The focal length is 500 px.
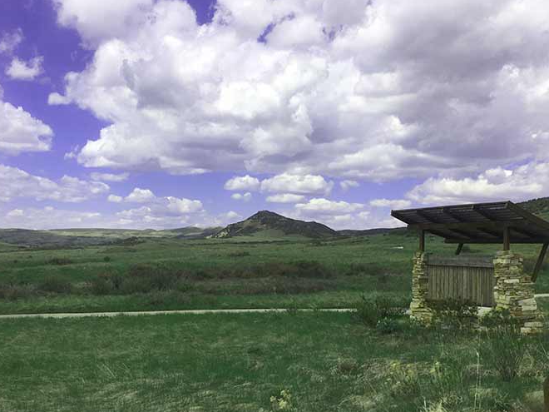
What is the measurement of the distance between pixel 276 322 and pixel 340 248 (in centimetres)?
5955

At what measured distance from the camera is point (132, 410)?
10789mm

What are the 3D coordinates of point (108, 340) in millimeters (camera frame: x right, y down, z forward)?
(-6211, 5030, 18299)

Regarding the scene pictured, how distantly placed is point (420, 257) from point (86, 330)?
1327 cm

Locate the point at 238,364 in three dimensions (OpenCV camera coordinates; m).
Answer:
(-1.03, 4.53, 13.97)

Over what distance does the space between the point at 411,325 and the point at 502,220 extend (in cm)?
437

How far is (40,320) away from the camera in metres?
22.1

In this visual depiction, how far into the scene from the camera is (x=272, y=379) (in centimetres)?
1217

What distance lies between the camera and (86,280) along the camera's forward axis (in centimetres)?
4282

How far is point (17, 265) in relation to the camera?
55.2m

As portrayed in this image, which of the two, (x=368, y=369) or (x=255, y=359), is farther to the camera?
(x=255, y=359)

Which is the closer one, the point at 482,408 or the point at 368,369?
the point at 482,408

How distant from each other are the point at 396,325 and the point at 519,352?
19.7 feet

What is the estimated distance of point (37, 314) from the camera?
24882 millimetres

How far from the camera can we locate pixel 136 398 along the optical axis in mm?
11726

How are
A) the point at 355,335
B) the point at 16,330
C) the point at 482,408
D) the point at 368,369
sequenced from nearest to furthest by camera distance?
the point at 482,408 < the point at 368,369 < the point at 355,335 < the point at 16,330

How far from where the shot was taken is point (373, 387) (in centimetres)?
1018

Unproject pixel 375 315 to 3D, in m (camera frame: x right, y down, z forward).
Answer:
(3.60, 3.92, 17.77)

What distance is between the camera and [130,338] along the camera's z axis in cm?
1846

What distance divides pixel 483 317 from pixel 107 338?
13149 mm

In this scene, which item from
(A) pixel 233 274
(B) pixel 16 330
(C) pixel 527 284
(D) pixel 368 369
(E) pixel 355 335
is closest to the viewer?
(D) pixel 368 369

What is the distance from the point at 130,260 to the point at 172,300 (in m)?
37.8

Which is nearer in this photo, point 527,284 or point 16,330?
point 527,284
